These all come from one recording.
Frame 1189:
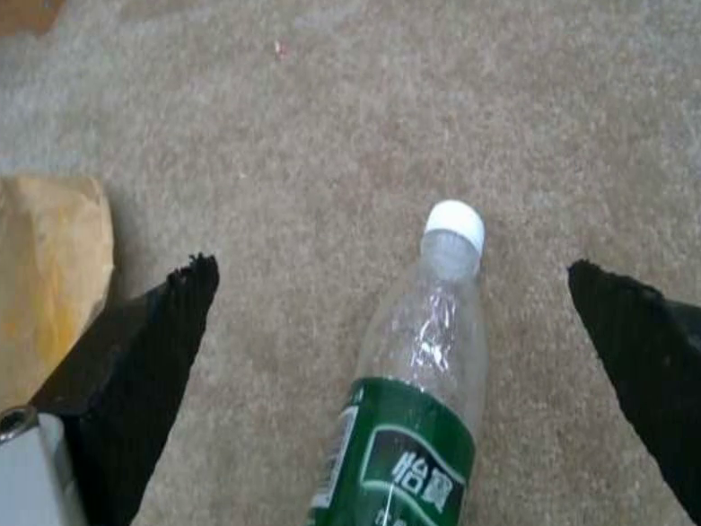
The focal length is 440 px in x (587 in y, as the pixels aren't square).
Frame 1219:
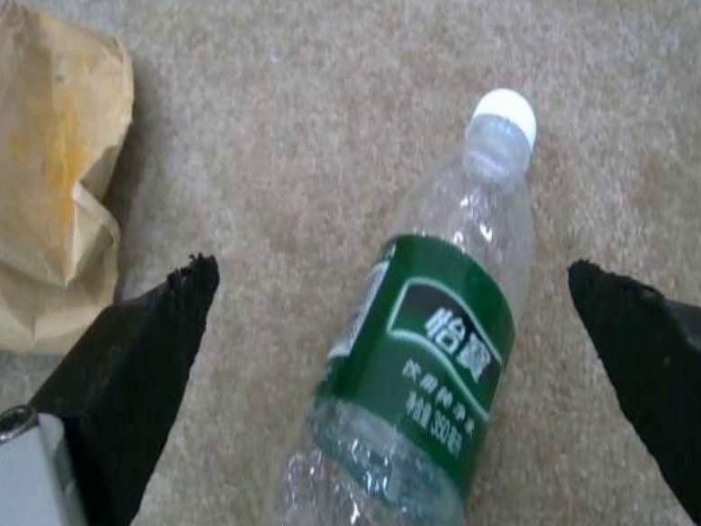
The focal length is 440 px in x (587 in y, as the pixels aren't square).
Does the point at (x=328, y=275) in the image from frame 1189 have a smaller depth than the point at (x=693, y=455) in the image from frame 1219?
No.
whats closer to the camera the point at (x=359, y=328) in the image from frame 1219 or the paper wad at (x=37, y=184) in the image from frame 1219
The point at (x=359, y=328) in the image from frame 1219.
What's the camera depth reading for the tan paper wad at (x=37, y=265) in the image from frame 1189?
26.9 cm.
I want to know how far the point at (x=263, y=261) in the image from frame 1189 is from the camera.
29.3 cm.
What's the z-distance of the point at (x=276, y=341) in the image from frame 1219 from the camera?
22.2 cm.
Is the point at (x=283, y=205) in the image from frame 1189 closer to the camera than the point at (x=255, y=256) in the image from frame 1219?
No.
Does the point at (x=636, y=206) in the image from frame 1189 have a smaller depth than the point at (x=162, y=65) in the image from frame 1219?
Yes.
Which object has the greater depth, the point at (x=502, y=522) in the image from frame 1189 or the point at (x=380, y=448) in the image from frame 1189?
The point at (x=502, y=522) in the image from frame 1189.
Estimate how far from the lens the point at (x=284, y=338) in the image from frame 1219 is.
22.1 cm.
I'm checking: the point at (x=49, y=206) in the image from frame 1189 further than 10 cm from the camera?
Yes.
